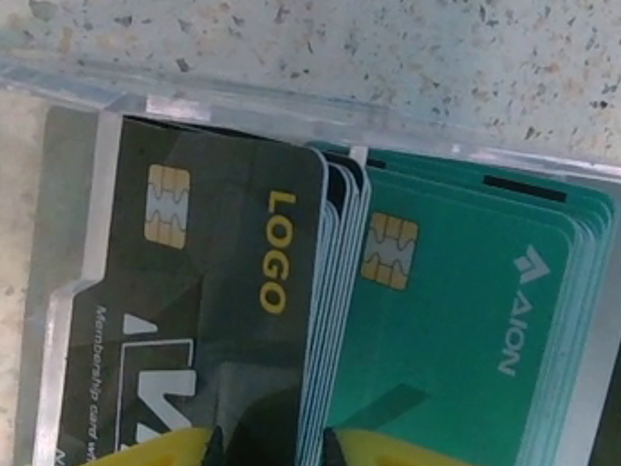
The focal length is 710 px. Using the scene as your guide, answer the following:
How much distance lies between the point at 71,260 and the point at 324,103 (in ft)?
0.201

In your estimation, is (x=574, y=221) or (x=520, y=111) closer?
(x=574, y=221)

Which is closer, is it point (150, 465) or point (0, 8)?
point (150, 465)

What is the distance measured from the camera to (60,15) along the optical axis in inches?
4.67

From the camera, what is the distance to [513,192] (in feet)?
0.352

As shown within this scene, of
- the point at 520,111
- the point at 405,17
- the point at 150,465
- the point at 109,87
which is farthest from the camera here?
the point at 520,111

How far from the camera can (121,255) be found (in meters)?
0.096

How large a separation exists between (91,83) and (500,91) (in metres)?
0.100

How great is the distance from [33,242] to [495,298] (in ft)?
0.266

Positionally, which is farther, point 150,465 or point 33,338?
point 33,338

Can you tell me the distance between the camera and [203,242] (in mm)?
88

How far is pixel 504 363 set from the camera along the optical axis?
108 millimetres

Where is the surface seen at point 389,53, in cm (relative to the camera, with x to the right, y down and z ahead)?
(1.7, -4.0, 15.5)

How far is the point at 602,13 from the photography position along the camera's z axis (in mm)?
185

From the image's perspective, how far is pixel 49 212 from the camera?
127 millimetres

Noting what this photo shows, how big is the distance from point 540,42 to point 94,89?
111mm

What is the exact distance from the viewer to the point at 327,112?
152 mm

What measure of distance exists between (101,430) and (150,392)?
12mm

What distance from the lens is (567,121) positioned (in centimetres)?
18.9

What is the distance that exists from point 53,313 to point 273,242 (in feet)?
0.215

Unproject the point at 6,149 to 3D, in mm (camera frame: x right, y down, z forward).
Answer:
(-54, -15, 120)

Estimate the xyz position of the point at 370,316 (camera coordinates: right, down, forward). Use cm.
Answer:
(0.9, 1.3, 11.3)

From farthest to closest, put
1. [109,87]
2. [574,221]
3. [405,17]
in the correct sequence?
[405,17] > [109,87] > [574,221]
